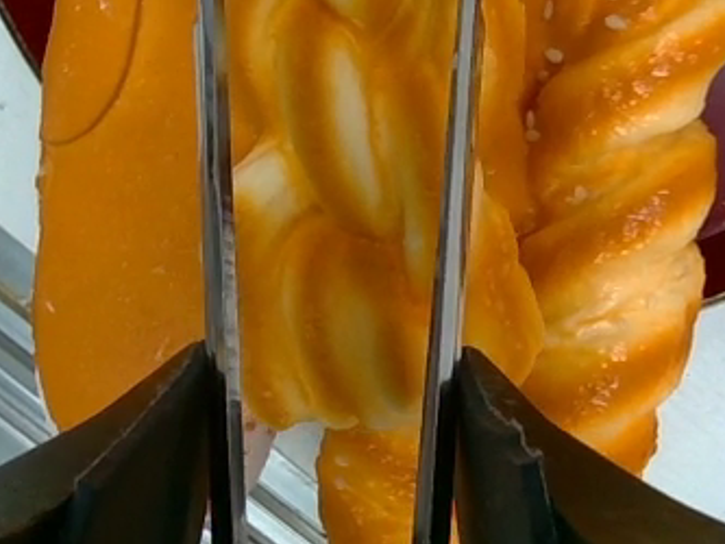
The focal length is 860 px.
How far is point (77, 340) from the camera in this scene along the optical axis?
215 millimetres

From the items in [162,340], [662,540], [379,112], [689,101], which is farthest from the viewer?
[162,340]

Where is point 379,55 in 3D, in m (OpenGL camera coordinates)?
(0.003, 0.037, -0.146)

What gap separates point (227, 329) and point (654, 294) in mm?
110

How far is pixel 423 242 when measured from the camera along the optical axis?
0.149 meters

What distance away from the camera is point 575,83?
195 mm

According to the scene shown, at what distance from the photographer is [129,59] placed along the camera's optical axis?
202 mm

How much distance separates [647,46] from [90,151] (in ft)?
0.434

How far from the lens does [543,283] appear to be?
0.668 feet

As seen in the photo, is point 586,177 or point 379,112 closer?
point 379,112

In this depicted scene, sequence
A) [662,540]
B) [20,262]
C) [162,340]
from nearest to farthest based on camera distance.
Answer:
[662,540], [162,340], [20,262]

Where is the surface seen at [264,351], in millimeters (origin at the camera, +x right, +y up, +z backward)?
(-18, -15, -160)

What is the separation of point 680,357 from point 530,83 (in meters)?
0.077

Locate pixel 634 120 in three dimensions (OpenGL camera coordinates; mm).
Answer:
(62, 34, -192)

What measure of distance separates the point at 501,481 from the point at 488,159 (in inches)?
4.56

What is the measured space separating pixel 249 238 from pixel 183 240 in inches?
2.22

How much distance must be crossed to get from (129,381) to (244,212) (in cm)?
8.0

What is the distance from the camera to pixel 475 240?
0.510ft

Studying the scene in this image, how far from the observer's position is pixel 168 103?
203 millimetres

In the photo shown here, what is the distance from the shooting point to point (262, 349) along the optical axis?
0.160 metres

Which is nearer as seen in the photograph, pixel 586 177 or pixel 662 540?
pixel 662 540

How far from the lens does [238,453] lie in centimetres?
14.0

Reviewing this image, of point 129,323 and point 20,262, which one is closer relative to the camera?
point 129,323
